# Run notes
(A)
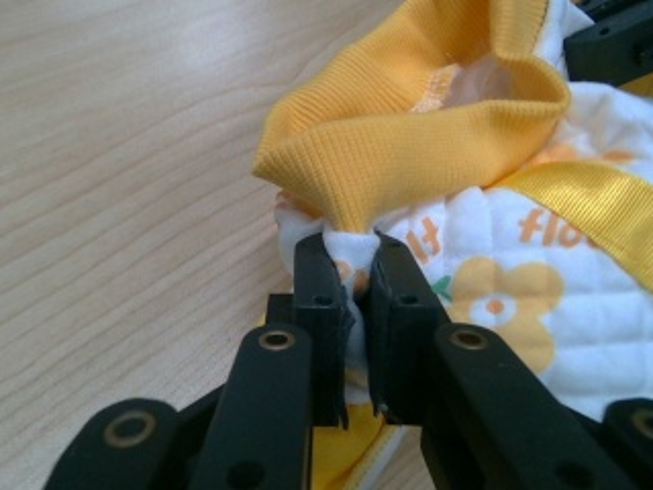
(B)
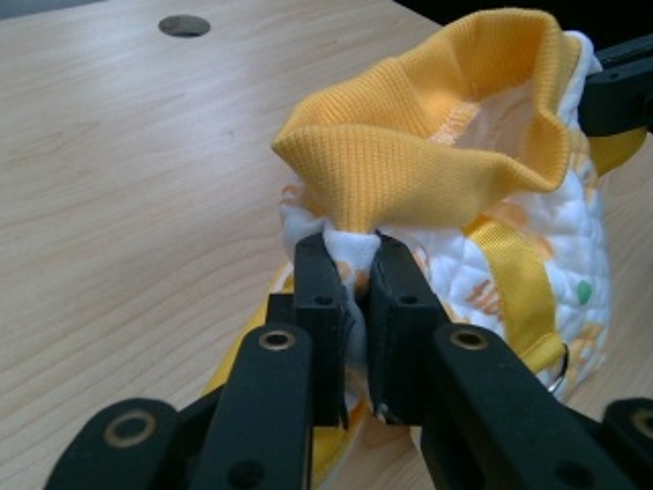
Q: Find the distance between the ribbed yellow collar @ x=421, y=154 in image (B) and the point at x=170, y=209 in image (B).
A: 209 millimeters
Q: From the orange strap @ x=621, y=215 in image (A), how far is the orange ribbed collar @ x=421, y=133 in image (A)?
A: 41 millimeters
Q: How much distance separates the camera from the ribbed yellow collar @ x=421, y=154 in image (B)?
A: 94 millimeters
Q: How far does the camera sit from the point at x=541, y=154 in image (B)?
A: 116 millimeters
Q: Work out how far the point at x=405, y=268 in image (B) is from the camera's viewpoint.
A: 88 millimeters
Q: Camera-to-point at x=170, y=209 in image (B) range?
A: 268 millimeters
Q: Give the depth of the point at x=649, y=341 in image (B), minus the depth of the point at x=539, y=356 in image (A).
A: 172 millimeters
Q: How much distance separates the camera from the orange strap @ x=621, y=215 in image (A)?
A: 86 millimeters
